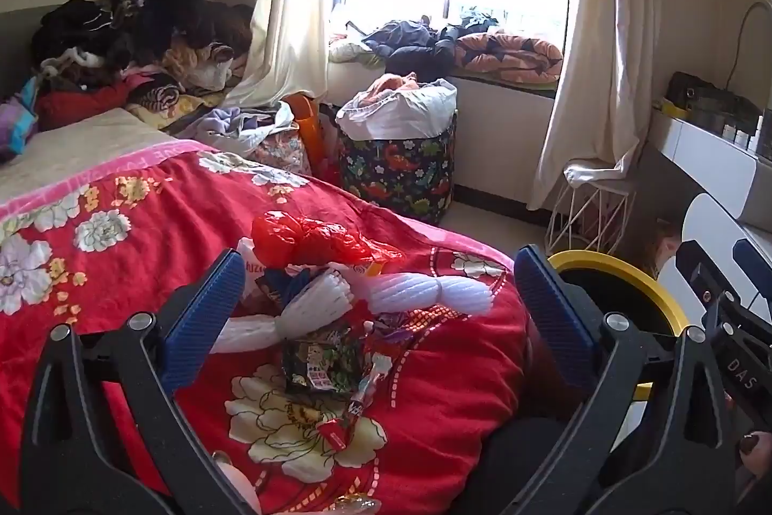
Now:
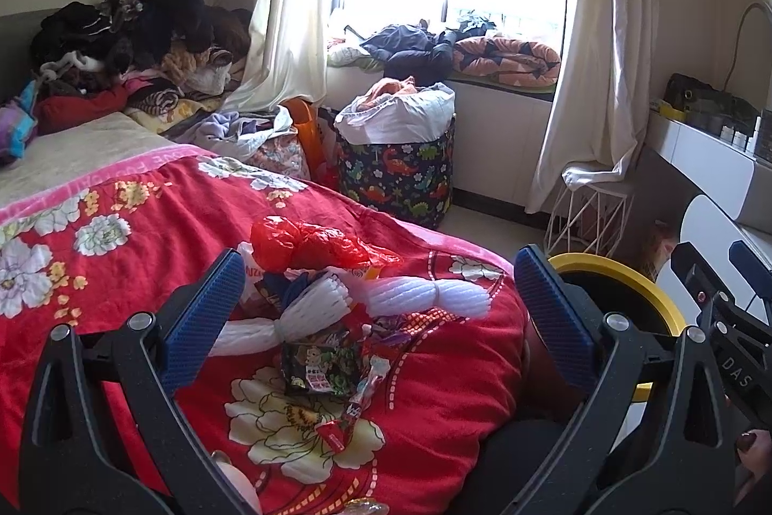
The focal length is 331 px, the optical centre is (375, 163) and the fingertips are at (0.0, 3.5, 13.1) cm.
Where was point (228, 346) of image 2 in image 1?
[229, 343]
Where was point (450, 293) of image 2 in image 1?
[452, 289]
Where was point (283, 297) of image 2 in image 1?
[284, 293]
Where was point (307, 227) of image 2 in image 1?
[309, 222]
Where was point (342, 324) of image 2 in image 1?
[344, 321]
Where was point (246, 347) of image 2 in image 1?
[246, 344]
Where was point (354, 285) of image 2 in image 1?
[356, 281]
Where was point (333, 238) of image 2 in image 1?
[334, 234]
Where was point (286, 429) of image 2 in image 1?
[287, 428]
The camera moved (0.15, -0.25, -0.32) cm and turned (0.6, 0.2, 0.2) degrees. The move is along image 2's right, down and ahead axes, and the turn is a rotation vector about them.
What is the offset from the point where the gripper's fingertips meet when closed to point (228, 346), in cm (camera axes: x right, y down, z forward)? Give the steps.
Match in image 1: (229, 343)
Lens distortion: too large to triangulate
Estimated depth ≈ 21.8 cm
Right of the camera ≈ -11.8 cm
Down from the camera ≈ 14.8 cm
Offset = (right, down, depth) - fingertips = (-11.8, 14.8, 21.8) - (0.0, 3.5, 13.1) = (-11.8, 11.3, 8.7) cm
Would closing now pinch that exact spot? no
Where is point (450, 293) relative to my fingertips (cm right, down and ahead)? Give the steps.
Match in image 1: (452, 289)
Lens distortion: small
Without the rotation = (452, 289) rotated by (-0.6, -0.2, -0.2) degrees = (452, 293)
Parallax in x = 452 - 450 = 2 px, too small to triangulate
Estimated depth ≈ 31.1 cm
Right of the camera ≈ 7.6 cm
Down from the camera ≈ 13.2 cm
Offset = (right, down, depth) - fingertips = (7.6, 13.2, 31.1) - (0.0, 3.5, 13.1) = (7.6, 9.7, 18.0) cm
Would closing now pinch that exact spot? no
